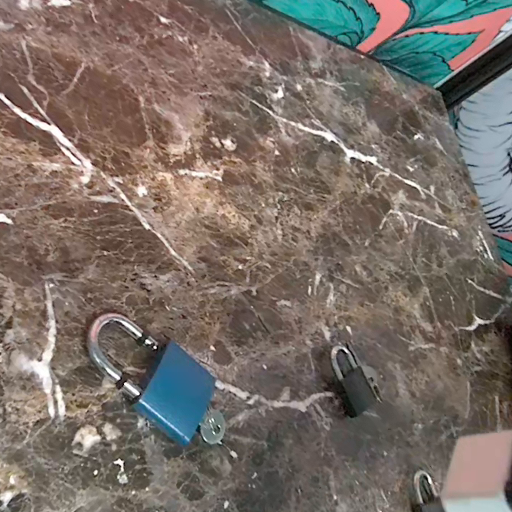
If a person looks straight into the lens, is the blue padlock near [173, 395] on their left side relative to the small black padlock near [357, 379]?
no

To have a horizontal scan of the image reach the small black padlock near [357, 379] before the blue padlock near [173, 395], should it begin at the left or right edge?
right

